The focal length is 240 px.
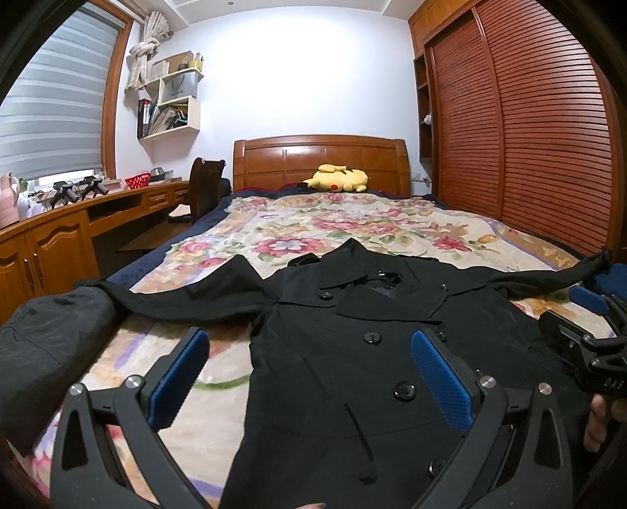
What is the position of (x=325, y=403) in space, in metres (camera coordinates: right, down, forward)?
(0.014, 0.136, 0.199)

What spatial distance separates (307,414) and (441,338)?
0.211 meters

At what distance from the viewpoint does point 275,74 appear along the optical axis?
63.28 inches

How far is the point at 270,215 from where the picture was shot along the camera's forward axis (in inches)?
47.59

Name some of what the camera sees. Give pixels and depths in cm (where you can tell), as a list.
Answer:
- floral bed [353,223]
- black coat [353,344]: 29.0 cm

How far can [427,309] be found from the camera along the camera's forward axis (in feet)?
1.194

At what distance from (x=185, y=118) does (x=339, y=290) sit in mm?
1960

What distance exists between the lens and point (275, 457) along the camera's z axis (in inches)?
5.12

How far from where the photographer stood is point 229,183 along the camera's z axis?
6.134 feet

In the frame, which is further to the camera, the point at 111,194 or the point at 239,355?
the point at 111,194

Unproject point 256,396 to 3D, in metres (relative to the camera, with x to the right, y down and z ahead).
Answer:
(-0.045, 0.112, 0.171)

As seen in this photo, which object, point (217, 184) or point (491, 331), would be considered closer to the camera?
point (491, 331)

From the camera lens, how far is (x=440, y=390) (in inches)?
2.93

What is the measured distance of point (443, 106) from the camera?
128.1 centimetres

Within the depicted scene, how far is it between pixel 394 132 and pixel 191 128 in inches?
68.64

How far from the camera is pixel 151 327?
1.064 ft

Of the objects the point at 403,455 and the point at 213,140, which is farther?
the point at 213,140

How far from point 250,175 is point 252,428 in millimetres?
1895
